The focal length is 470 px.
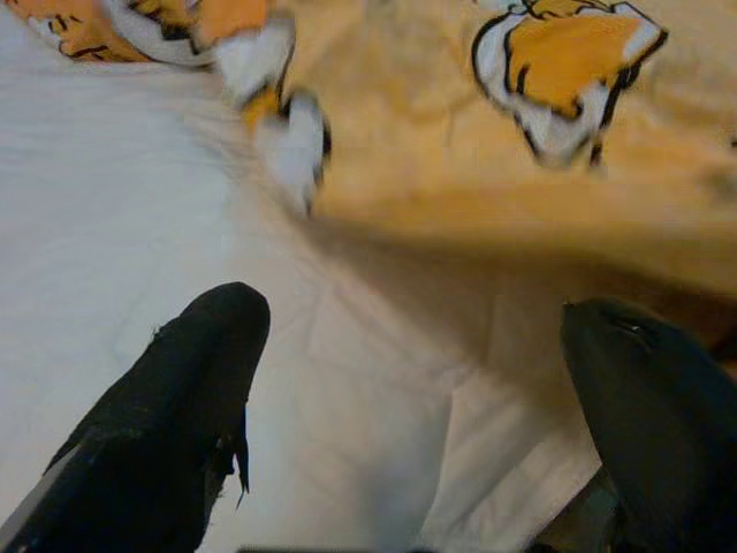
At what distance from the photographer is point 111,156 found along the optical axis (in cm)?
41.6

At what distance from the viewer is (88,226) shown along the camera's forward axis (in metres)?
0.357

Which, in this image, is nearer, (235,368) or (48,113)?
(235,368)

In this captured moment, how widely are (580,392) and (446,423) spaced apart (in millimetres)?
197

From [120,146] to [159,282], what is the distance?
0.606ft

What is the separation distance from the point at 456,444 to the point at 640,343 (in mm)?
220

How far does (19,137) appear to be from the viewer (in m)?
0.447

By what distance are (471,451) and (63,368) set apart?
0.247 meters

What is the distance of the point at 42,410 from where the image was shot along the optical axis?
26.0cm

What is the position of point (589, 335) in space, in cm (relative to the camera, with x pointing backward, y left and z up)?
(-9.0, -4.2, -1.1)

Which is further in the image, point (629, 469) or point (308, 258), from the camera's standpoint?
point (308, 258)

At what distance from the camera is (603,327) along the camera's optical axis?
0.086m

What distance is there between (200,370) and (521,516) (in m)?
0.283

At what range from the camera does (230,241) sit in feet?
1.105

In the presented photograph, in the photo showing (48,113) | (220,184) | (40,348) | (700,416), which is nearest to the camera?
(700,416)

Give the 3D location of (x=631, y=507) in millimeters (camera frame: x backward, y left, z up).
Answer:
(-75, -41, -37)

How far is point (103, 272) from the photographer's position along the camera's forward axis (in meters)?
0.324

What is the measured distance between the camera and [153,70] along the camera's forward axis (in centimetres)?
51.6

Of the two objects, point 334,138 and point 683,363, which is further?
point 334,138

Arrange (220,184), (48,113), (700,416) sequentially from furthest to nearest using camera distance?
(48,113) → (220,184) → (700,416)

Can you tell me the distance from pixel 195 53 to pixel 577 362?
55.8 centimetres

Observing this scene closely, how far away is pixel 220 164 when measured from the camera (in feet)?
1.294

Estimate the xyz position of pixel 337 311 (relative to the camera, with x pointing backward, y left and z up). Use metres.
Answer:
(-0.296, 0.022, -0.021)
